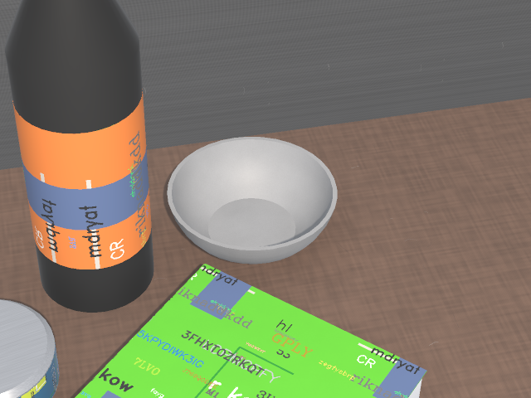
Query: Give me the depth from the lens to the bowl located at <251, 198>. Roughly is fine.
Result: Approximately 0.86 metres.
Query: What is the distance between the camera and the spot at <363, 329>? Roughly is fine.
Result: Approximately 0.78 metres.
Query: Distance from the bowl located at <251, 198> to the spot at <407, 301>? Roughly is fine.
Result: Approximately 0.14 metres.
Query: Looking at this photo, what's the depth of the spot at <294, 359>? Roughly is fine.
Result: Approximately 0.72 metres.
